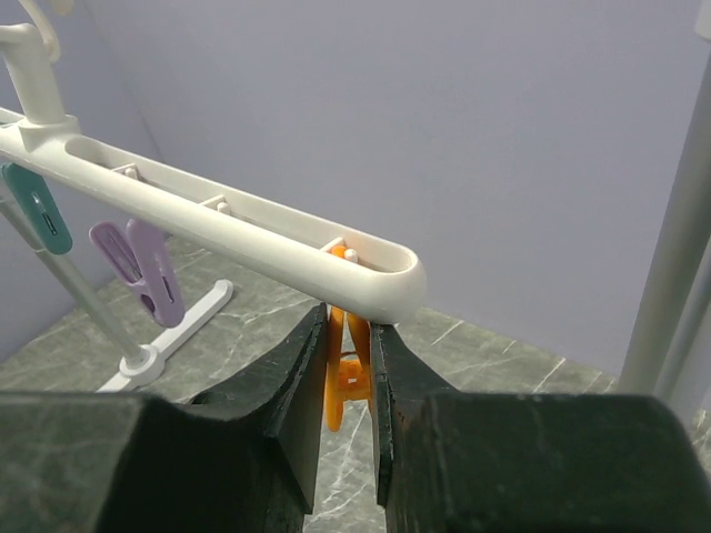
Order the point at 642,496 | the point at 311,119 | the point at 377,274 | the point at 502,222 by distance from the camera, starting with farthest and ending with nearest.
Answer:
1. the point at 311,119
2. the point at 502,222
3. the point at 377,274
4. the point at 642,496

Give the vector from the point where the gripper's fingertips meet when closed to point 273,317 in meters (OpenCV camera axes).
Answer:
(-0.143, 0.069, 0.568)

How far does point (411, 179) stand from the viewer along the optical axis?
559 millimetres

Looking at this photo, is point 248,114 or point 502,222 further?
point 248,114

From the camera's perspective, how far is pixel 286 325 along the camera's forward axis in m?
0.70

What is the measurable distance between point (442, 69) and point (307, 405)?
43.4cm

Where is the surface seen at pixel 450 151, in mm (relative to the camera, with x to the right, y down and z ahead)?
(100, -130, 503)

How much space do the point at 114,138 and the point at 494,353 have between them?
75.4 cm

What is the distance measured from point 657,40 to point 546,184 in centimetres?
15.9

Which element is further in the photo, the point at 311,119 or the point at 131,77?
the point at 131,77

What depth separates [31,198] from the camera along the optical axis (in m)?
0.25

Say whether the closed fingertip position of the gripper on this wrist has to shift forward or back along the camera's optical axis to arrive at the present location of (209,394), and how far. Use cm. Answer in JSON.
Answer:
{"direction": "back", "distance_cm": 7.3}

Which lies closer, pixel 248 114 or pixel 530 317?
pixel 530 317

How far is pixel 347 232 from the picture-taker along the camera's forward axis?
5.39 inches

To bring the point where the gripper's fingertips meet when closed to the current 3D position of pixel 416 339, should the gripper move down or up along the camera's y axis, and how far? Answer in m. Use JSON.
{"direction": "down", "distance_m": 0.094}

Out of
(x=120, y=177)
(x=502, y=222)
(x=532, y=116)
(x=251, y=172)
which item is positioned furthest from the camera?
(x=251, y=172)

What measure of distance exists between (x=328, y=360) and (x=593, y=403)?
105 mm

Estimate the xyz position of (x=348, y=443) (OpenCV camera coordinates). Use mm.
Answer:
(-20, 225, 545)

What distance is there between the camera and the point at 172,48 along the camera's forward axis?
2.144ft

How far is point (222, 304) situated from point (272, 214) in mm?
636

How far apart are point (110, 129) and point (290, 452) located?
88.1cm

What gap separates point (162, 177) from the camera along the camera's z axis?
178 millimetres

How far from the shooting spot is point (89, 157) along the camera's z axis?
192 mm

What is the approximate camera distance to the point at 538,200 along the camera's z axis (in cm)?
48.0

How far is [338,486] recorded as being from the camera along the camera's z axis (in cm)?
50.8

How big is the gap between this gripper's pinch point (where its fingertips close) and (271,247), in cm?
3.7

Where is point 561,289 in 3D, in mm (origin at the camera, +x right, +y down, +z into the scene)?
(244, 32, 537)
